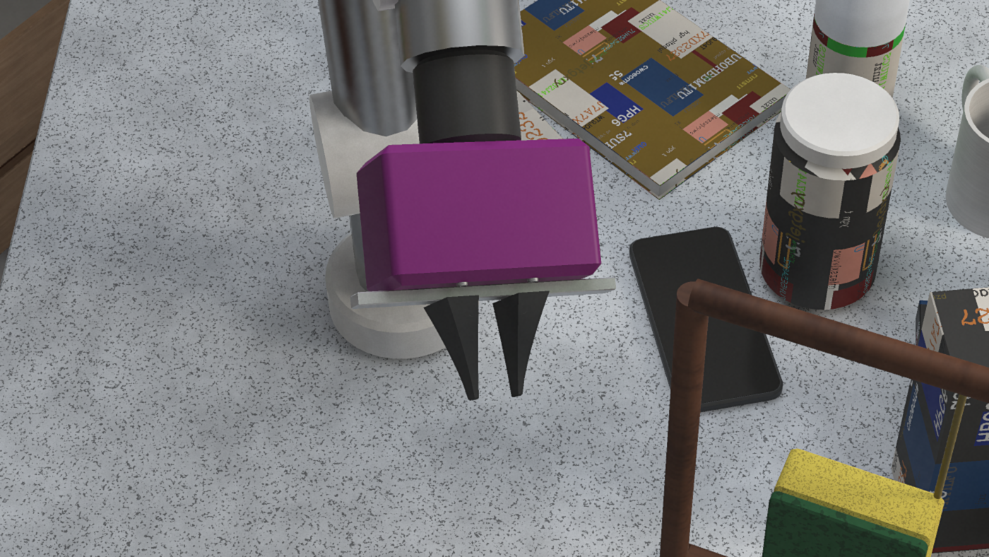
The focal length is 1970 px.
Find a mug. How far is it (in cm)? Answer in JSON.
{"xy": [972, 157], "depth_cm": 128.6}
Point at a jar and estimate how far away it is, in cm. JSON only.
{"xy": [828, 190], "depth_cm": 119.5}
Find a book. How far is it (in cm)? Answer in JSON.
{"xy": [641, 85], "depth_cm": 140.6}
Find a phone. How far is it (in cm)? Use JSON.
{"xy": [728, 346], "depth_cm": 126.2}
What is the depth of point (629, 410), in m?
1.242
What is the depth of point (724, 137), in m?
1.371
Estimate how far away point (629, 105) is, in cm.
139.4
